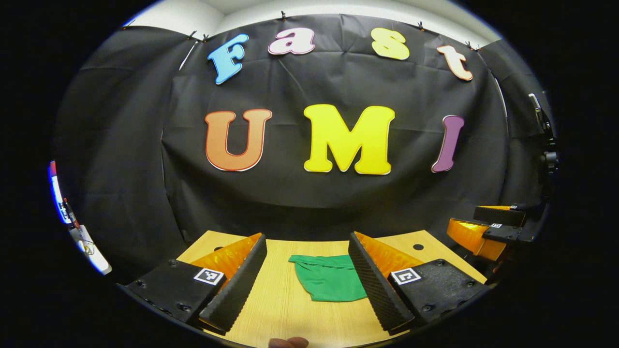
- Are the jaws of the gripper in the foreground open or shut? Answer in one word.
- Open
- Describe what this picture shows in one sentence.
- A fisheye view shows a black gripper with orange inner parts over a wooden table with a green cloth on it, in front of a black curtain bearing colorful letters that spell "Fast UMI".
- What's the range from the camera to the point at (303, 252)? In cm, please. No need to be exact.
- Roughly 52 cm
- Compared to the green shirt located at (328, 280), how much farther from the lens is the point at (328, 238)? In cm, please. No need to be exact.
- Roughly 21 cm
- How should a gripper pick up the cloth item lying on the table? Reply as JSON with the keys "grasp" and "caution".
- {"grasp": "pinch an edge or a raised fold of the fabric between the fingers", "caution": "lift slowly so the fabric doesn't slip or bunch up"}
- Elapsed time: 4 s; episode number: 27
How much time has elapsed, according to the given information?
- 4 seconds
